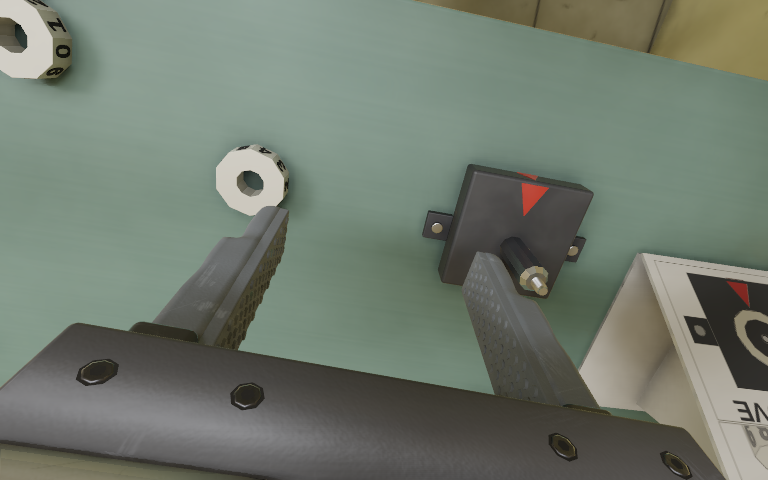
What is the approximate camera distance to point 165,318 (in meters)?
0.081

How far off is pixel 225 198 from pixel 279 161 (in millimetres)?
52

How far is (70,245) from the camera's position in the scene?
336mm

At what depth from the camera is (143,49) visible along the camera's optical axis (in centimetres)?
27.0

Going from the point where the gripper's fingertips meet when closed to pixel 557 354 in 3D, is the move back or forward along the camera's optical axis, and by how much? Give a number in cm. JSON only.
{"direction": "back", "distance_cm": 4.9}

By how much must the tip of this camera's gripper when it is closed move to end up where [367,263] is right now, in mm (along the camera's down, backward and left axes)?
(17, -195, 14)

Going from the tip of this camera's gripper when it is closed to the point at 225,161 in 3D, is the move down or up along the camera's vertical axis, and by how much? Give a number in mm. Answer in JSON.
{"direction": "up", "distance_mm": 64}

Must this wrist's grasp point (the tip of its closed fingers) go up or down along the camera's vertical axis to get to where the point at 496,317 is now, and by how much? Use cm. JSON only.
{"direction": "down", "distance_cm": 2.0}

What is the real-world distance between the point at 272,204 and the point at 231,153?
0.158 feet

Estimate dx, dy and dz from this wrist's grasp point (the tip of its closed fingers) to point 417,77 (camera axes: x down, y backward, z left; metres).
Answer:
(-0.125, -0.128, -0.026)

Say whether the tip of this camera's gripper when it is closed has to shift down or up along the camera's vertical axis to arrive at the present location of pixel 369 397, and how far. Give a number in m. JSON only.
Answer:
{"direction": "down", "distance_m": 0.020}

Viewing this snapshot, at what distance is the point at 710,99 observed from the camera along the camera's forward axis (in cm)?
29.1

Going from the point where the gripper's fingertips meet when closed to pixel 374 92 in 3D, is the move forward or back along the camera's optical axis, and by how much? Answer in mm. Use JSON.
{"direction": "forward", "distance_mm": 132}

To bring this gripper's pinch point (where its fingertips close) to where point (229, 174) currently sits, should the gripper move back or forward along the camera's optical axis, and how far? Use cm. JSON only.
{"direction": "forward", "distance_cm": 13.9}

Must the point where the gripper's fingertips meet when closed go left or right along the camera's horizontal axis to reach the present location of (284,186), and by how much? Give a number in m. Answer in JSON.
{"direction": "left", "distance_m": 0.077}

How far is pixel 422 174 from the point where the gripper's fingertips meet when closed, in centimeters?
17.4

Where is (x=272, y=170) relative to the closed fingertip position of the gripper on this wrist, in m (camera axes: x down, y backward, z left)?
(-0.058, -0.138, 0.084)

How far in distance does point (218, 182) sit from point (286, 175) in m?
0.052

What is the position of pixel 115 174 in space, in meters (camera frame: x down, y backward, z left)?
(-0.053, -0.309, 0.219)

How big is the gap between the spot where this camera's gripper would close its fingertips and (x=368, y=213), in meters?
0.177
